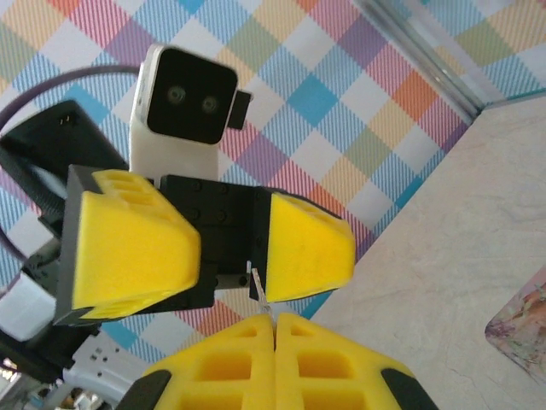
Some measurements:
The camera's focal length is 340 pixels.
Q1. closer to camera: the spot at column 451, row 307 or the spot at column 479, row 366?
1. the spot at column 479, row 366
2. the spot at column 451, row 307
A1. 1

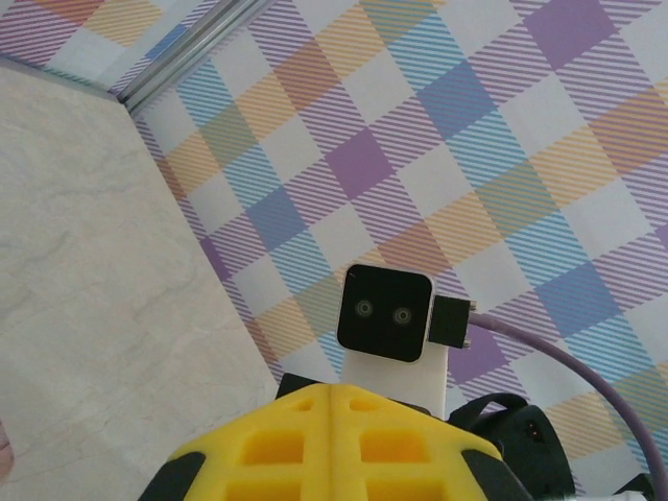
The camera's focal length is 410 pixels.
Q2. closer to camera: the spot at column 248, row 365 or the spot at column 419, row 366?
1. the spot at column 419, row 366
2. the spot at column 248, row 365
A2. 1

